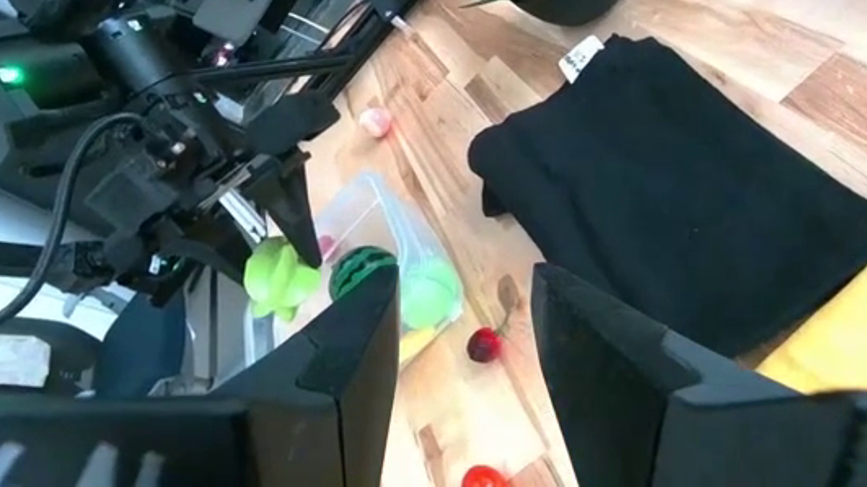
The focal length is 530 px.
Question: Looking at the wrist feed, should the fingers be moved up or down to point at the yellow cloth at column 859, row 347?
Answer: Down

Question: How far should the hand move laterally to line up with the black cloth at column 664, row 201 (metres)? Roughly is fine.
Answer: 0.13 m right

Question: Compute the distance along the gripper's forward axis from the finger tips to the black cloth at column 664, row 201. Answer in metres. Roughly is fine.
Answer: 0.19 m

Question: is the yellow cloth at column 859, row 347 more right than the gripper fingers
Answer: Yep

